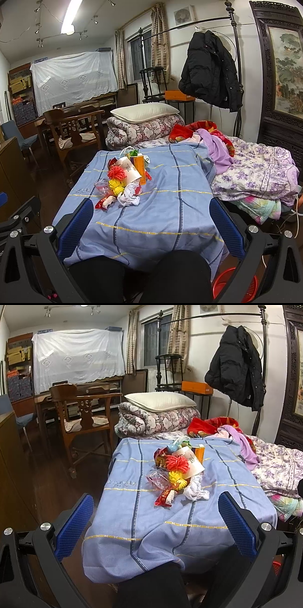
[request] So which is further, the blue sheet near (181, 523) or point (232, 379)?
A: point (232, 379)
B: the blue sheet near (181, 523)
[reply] A
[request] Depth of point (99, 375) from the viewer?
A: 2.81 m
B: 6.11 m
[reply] A
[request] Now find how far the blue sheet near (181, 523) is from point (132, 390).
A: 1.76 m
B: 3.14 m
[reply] B
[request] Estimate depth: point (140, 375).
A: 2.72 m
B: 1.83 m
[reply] A
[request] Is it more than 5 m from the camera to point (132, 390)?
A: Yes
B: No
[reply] B
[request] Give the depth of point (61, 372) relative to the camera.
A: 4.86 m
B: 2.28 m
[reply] B
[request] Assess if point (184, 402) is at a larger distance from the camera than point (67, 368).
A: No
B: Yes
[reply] A
